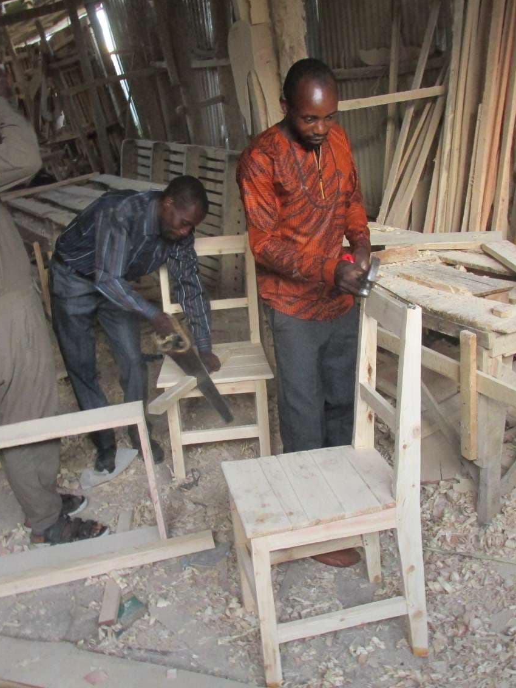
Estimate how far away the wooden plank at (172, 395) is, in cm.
325.4
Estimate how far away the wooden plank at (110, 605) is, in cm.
285.9
